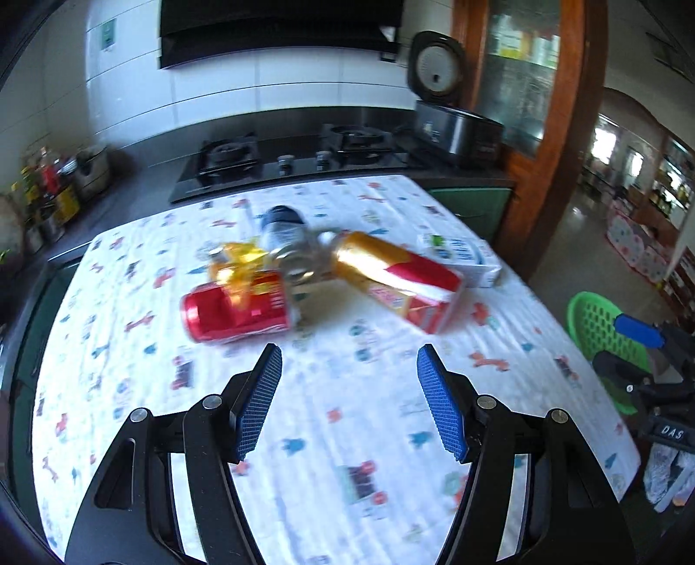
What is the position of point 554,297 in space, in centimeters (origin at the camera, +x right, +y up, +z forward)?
(141.8, -11.9, 146.0)

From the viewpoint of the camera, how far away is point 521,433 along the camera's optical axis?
6.2 cm

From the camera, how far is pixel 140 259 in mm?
355

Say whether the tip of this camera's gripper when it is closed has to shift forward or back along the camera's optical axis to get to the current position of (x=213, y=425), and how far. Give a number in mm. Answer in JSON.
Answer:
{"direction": "back", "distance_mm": 68}

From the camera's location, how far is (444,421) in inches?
3.17

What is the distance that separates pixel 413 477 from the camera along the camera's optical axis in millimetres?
176

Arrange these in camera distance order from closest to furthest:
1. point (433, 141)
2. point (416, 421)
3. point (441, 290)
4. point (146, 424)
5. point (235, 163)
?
point (146, 424), point (416, 421), point (441, 290), point (235, 163), point (433, 141)

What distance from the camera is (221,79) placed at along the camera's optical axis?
0.680 metres

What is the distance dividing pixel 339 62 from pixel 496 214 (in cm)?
84.7

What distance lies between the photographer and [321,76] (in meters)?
0.809

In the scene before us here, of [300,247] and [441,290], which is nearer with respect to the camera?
[441,290]

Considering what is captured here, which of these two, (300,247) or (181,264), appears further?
(181,264)

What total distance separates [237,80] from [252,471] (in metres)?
1.087

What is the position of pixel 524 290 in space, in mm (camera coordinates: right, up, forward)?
(270, -14, 350)

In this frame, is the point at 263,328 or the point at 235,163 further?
the point at 235,163

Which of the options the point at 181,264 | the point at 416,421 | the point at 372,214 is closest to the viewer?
the point at 416,421

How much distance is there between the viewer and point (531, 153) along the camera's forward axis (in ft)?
2.477

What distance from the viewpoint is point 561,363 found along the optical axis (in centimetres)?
25.4

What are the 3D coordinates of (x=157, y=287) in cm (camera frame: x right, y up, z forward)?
(-27.7, -0.9, 31.4)

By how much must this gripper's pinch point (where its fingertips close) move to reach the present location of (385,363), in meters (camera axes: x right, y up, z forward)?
(0.036, -0.048, 0.129)

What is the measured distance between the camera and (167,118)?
2.250 feet

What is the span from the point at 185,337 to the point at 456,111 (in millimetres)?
923

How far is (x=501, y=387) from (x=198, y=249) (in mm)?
454

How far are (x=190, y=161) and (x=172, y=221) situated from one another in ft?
1.508

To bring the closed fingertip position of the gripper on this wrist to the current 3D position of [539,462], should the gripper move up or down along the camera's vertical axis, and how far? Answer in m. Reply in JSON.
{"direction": "down", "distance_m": 0.019}

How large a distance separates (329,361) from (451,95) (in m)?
1.084

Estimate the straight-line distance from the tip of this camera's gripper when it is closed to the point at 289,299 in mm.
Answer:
128
